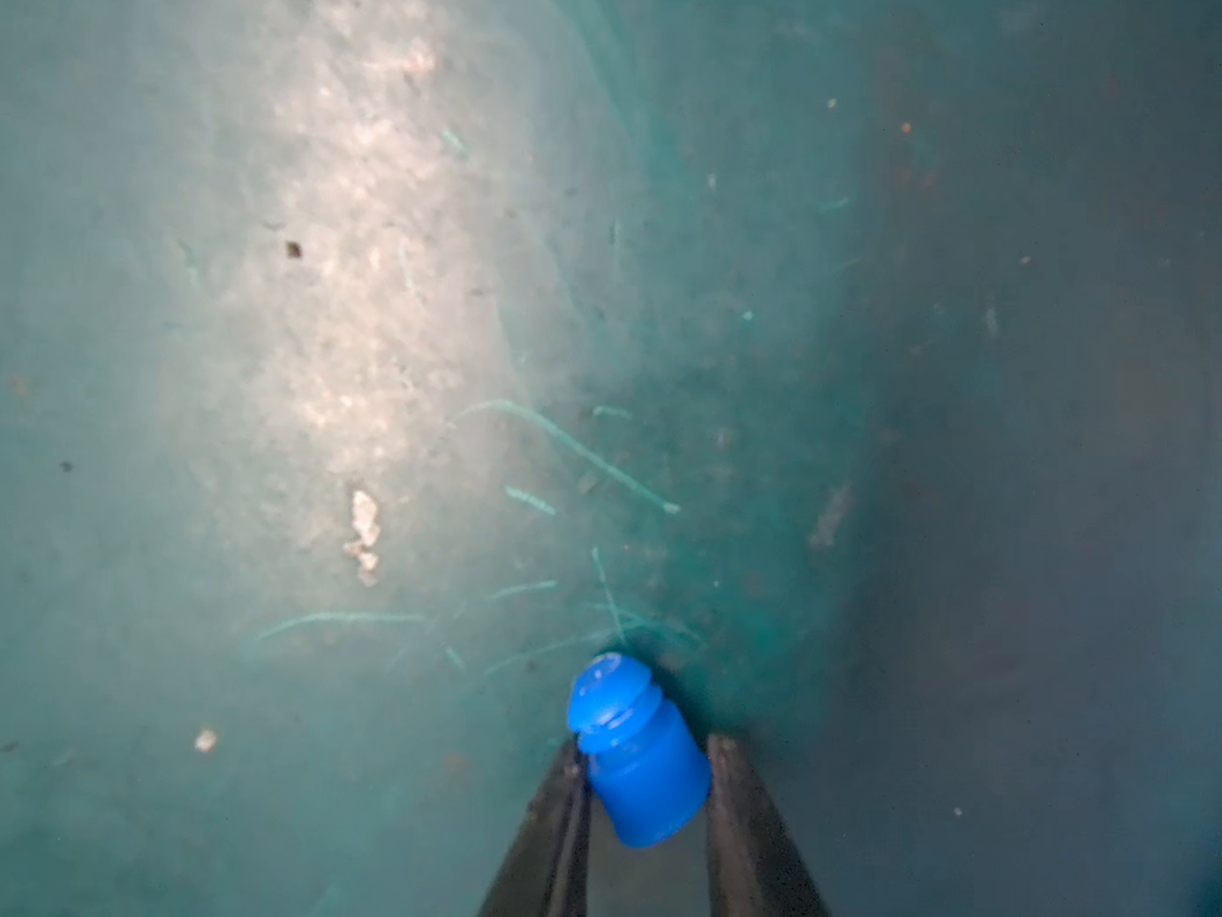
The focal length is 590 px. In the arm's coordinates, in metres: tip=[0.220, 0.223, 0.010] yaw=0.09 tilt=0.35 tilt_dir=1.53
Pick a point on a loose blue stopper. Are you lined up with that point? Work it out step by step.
Loose blue stopper: pixel (640, 772)
Where the gripper would land: (638, 781)
Offset right in the image ≈ 0.000 m
Offset up in the image ≈ 0.007 m
Image right, in the arm's axes = (cos(yaw), sin(yaw)) = (cos(0.09), sin(0.09)) = (0.996, 0.090)
Image up, in the arm's axes = (-sin(yaw), cos(yaw)) = (-0.090, 0.996)
Move = offset right × image right + offset up × image up = 0.000 × (0.996, 0.090) + 0.007 × (-0.090, 0.996) = (-0.001, 0.007) m
New position = tip + move = (0.220, 0.223) + (-0.001, 0.007) = (0.219, 0.230) m
Distance to move = √((-0.001)² + 0.007²) = 0.007 m
Lined up (within 0.02 m)? 0.007 < 0.02, so yes
